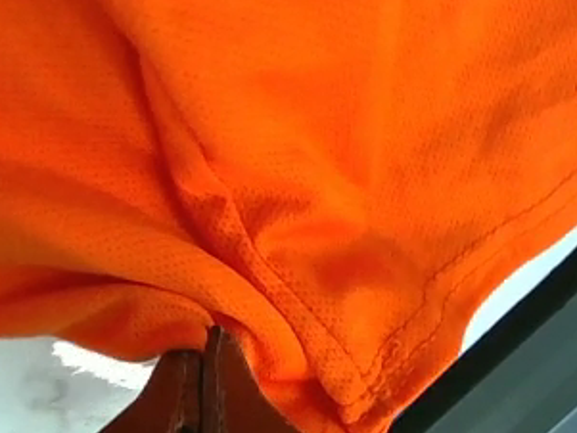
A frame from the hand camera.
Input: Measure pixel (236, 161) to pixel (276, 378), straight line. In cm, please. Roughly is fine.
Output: approximately 6 cm
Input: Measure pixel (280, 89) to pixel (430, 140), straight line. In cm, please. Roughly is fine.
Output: approximately 5 cm
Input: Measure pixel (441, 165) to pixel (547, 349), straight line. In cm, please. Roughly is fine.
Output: approximately 20 cm
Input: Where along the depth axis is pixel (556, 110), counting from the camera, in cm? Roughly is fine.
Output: approximately 18 cm
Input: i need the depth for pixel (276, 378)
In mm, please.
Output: approximately 176 mm
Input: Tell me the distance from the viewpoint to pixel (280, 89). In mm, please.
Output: approximately 136 mm
